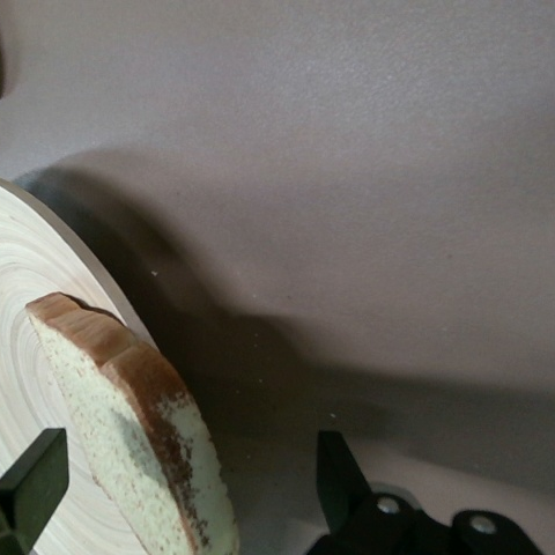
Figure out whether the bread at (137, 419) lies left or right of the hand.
Should be left.
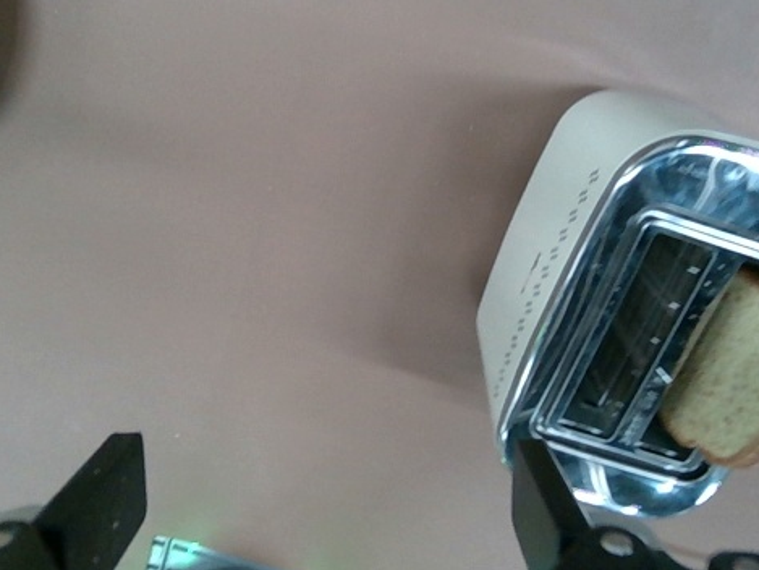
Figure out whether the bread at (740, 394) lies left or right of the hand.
Should be right.
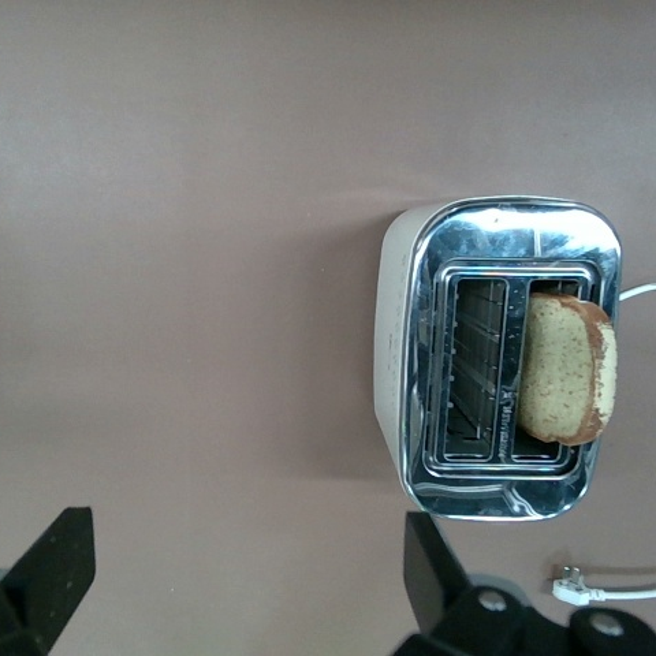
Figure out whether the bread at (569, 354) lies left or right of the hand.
Should be right.
